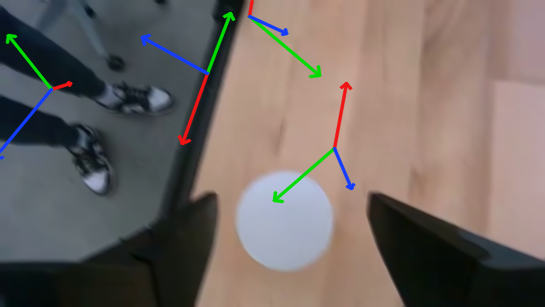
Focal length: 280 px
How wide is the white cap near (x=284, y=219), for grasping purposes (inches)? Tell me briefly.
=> Somewhere near 1.7 inches.
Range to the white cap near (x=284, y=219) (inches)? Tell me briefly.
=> 5.0 inches or so.
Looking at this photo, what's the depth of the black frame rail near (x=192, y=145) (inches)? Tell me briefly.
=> 8.2 inches.
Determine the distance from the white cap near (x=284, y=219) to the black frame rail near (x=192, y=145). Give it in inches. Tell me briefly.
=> 4.3 inches
